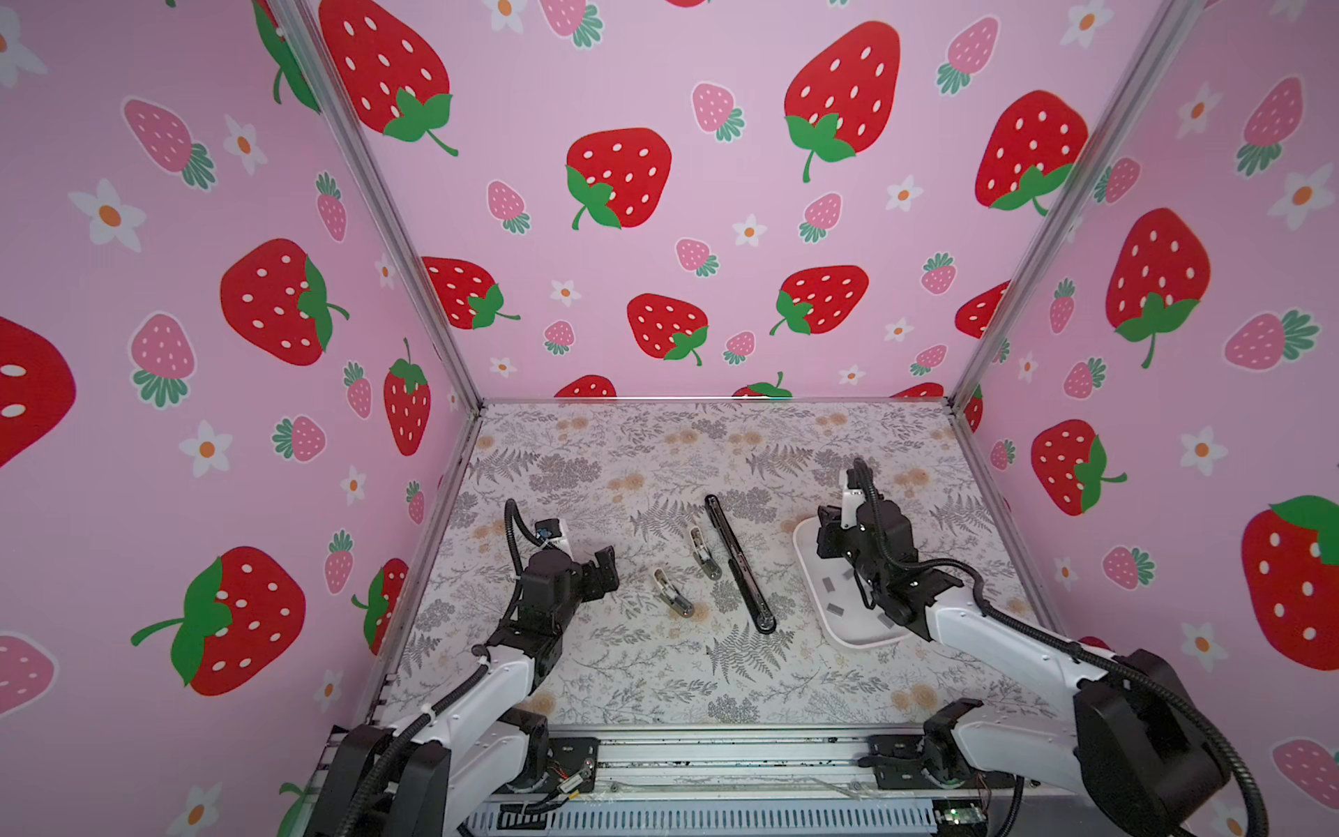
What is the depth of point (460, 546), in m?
0.997
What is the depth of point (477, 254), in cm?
97.9
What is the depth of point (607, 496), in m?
1.068
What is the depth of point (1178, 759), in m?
0.429
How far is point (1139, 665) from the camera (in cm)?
44.4
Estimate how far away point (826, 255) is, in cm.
99.2
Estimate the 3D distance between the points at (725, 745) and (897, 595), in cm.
37.0
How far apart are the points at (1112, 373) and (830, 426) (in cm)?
51.7
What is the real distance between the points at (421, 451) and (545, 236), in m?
0.495
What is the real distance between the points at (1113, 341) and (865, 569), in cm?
54.6
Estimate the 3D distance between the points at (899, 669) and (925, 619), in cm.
29.5
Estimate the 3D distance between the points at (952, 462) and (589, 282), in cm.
87.2
